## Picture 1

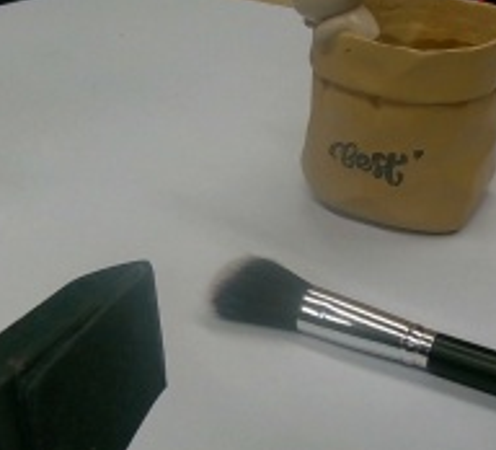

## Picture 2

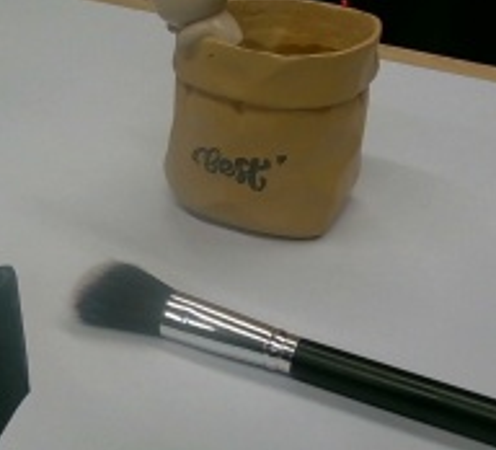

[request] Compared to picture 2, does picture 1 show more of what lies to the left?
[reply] yes
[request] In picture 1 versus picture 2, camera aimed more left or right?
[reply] left
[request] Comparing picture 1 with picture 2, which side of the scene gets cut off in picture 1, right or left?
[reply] right
